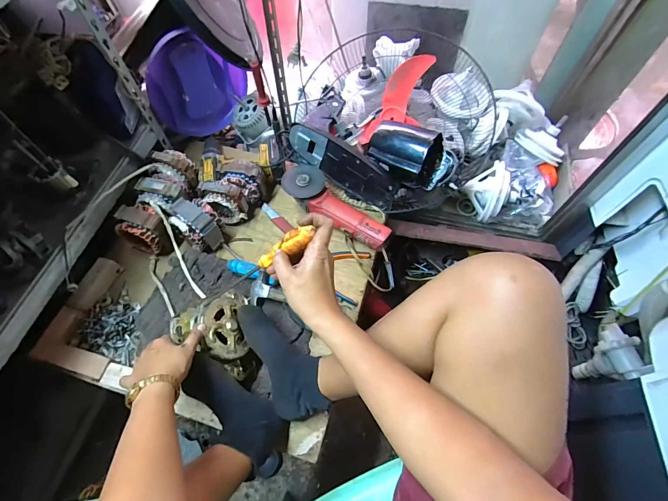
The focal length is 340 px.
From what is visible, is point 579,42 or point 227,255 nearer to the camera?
point 227,255

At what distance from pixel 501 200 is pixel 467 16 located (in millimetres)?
608

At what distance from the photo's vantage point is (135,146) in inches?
32.75

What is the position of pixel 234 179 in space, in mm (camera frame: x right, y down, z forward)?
(-229, -164, 770)

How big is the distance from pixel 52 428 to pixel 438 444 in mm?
979

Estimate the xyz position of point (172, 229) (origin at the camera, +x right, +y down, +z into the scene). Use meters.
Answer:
(-0.356, -0.046, 0.741)

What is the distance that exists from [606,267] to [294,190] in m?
0.787

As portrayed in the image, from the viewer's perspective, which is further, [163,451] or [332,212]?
[332,212]

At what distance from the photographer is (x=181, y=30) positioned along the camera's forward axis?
0.800 m

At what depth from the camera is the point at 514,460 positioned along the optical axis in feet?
0.922

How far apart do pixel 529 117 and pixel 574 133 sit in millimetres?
125

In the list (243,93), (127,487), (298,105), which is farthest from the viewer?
(243,93)

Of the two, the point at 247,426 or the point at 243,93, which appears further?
the point at 243,93

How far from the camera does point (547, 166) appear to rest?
36.81 inches

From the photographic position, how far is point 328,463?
0.859 meters

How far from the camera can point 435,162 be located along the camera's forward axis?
30.92 inches

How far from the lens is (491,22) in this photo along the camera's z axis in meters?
0.958

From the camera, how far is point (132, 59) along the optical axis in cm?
86.1

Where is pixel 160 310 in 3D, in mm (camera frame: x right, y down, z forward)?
(-361, 124, 698)

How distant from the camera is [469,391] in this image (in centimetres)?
34.8

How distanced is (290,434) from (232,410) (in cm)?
14.5

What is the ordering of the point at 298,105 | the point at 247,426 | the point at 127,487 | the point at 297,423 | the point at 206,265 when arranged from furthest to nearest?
the point at 298,105 → the point at 206,265 → the point at 297,423 → the point at 247,426 → the point at 127,487

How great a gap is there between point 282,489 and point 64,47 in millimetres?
1120
